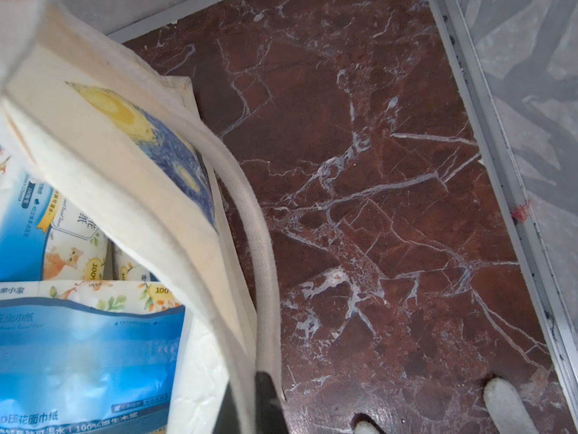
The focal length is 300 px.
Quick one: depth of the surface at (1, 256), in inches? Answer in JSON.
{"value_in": 6.8}
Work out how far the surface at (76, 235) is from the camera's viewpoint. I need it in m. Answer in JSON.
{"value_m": 0.209}
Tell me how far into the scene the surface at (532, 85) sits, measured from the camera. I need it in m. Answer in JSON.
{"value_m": 0.337}
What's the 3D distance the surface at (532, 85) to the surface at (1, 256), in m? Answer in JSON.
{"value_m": 0.486}
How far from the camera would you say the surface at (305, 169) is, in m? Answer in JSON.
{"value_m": 0.344}
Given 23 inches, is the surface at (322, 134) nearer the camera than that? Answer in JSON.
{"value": true}
